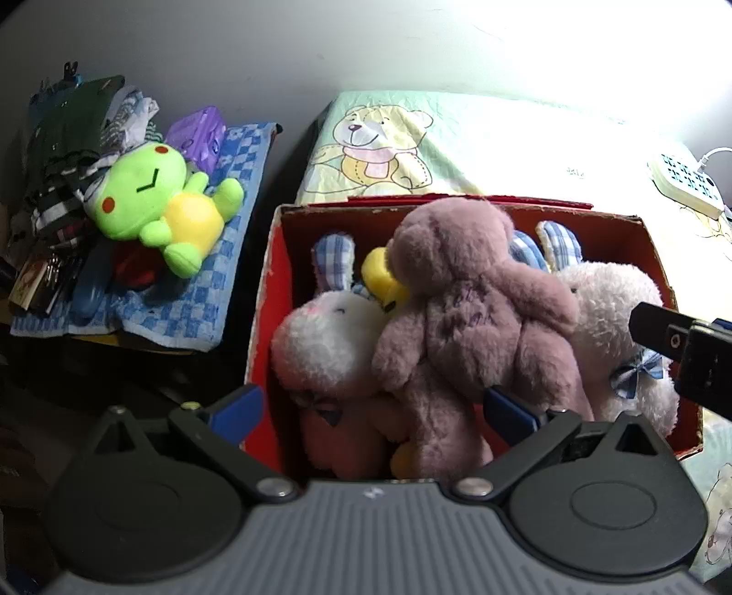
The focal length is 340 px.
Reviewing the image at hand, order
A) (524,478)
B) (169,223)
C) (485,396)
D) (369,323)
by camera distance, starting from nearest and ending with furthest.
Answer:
(524,478) < (485,396) < (369,323) < (169,223)

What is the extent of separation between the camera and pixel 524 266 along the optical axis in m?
0.147

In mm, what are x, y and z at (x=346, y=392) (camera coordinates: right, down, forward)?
(-16, 47, 179)

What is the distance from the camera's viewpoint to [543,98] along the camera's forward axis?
47.4 cm

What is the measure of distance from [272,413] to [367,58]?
0.542m

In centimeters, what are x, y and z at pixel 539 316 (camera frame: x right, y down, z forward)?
(7.2, 0.5, 13.9)

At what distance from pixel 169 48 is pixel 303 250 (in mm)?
559

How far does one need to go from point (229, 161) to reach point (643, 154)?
706 mm

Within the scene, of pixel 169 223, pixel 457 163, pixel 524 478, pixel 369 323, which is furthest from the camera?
pixel 457 163

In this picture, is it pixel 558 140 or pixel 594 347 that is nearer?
pixel 594 347

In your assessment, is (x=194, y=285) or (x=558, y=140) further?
(x=558, y=140)

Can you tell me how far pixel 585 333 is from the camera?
136 millimetres

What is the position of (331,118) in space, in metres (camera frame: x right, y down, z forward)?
(-0.071, -0.291, 0.473)

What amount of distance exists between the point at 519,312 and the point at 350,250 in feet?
0.412

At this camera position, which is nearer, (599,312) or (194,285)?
(599,312)

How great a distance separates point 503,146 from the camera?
0.426 m

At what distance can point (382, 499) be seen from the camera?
56 millimetres

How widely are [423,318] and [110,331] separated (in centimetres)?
41.2

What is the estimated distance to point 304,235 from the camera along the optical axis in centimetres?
23.1

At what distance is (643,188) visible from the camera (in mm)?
386

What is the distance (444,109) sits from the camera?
0.471 metres

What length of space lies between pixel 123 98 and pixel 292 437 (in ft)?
1.894

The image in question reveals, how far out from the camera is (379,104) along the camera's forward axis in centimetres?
47.9
